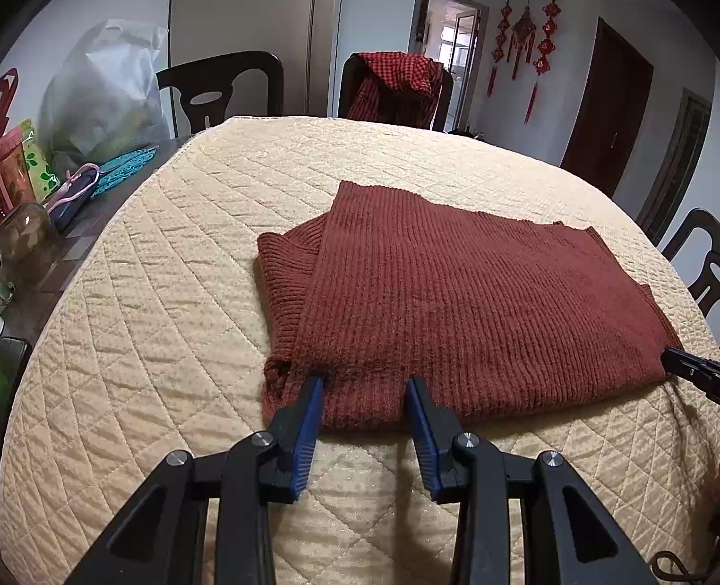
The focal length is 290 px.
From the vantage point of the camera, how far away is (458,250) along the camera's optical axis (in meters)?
0.187

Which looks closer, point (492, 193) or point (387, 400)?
point (387, 400)

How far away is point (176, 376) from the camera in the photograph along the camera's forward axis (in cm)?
12.0

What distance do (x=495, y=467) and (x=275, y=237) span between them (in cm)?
16.7

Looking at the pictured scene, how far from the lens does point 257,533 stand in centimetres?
4.2

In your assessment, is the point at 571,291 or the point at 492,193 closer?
the point at 571,291

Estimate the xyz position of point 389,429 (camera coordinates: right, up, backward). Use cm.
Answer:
(1.3, -5.9, -11.4)

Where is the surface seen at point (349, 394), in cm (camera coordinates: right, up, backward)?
(-0.4, -4.3, -11.7)

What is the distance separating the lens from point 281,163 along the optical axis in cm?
31.2

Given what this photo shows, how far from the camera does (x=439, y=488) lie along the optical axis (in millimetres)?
61

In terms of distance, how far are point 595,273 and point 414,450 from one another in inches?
8.62

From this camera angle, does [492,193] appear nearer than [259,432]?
No

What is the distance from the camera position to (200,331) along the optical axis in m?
0.141

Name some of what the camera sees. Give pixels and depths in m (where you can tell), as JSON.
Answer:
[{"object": "rust-brown ribbed sweater", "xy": [460, 304], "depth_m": 0.148}, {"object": "table stand dark wooden chairs", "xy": [223, 89], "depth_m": 0.525}, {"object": "white plastic bag", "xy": [100, 97]}, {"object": "red checked cloth", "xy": [398, 84], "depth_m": 0.755}, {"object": "cream quilted table cover", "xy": [143, 323], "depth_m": 0.140}]

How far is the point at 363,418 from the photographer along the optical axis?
112 mm

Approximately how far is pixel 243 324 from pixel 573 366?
185 mm

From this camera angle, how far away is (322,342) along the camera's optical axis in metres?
0.124

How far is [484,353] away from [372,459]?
7.2cm
